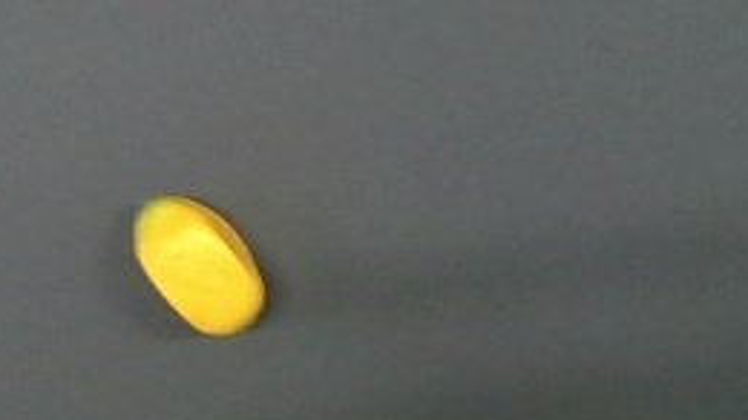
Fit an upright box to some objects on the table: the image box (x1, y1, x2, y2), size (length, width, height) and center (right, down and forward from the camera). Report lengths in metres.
- yellow oval object: [132, 196, 265, 337], [0.082, 0.048, 0.036], [-0.090, 0.027, 0.586] m

